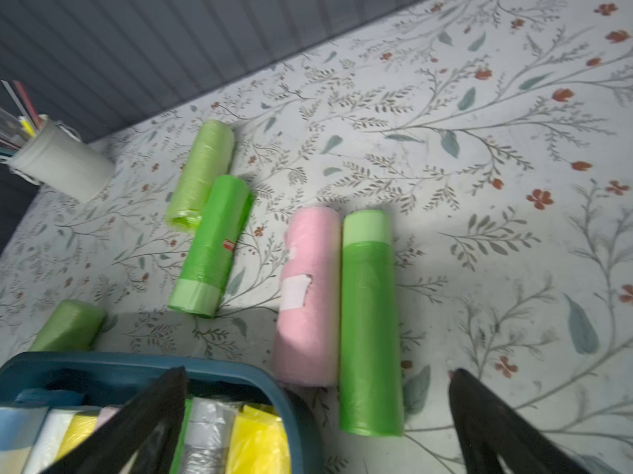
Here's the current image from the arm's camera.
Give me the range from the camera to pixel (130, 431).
0.070 m.

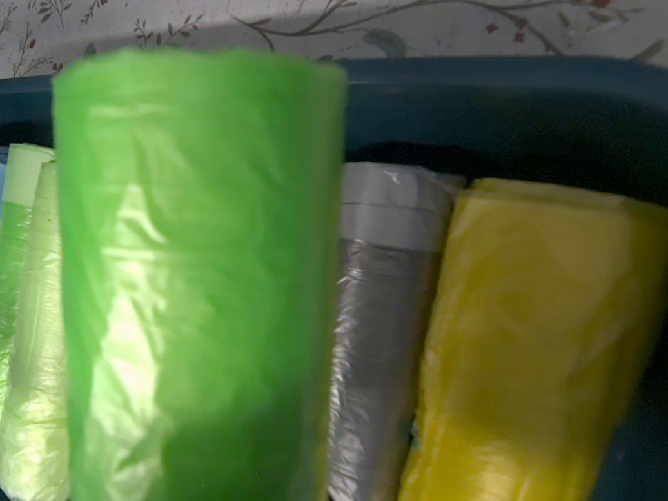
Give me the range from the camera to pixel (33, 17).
0.277 m.

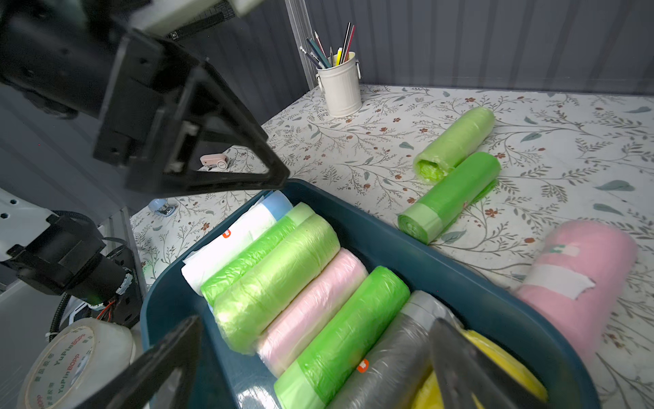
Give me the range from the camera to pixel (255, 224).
0.281 m.

